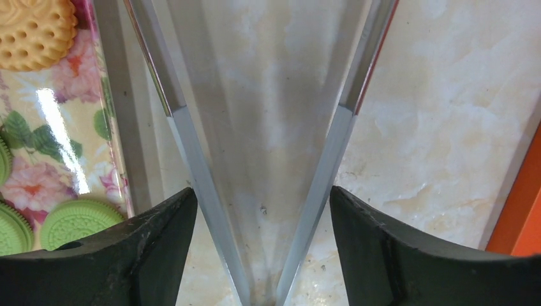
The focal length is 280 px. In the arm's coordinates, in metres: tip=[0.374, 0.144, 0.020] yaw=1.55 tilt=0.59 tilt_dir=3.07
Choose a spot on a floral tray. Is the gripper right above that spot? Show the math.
Floral tray: at (59, 131)
Where the gripper would land: (263, 189)
Gap right in the picture ≈ -0.100 m
Gap up in the picture ≈ 0.034 m
Picture right, in the arm's axes = (cos(yaw), sin(yaw)) = (cos(1.55), sin(1.55)) = (0.021, 1.000)
Picture up, in the arm's axes = (-sin(yaw), cos(yaw)) = (-1.000, 0.021)
Move = gap right * picture right + gap up * picture up = -0.100 * (0.021, 1.000) + 0.034 * (-1.000, 0.021) = (-0.036, -0.099) m
Goal = tip + move = (0.374, 0.144) + (-0.036, -0.099) = (0.338, 0.045) m
Distance to move = sqrt((-0.036)^2 + (-0.099)^2) = 0.105 m
Lined up (within 0.02 m)? 0.105 >= 0.02, so no
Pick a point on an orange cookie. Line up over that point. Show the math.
Orange cookie: at (38, 21)
Where the gripper would land: (263, 189)
Gap right in the picture ≈ -0.089 m
Gap up in the picture ≈ 0.080 m
Picture right, in the arm's axes = (cos(yaw), sin(yaw)) = (cos(1.55), sin(1.55)) = (0.021, 1.000)
Picture up, in the arm's axes = (-sin(yaw), cos(yaw)) = (-1.000, 0.021)
Move = gap right * picture right + gap up * picture up = -0.089 * (0.021, 1.000) + 0.080 * (-1.000, 0.021) = (-0.082, -0.087) m
Goal = tip + move = (0.374, 0.144) + (-0.082, -0.087) = (0.292, 0.057) m
Distance to move = sqrt((-0.082)^2 + (-0.087)^2) = 0.120 m
Lined up to begin with (within 0.02 m)? 0.120 >= 0.02, so no
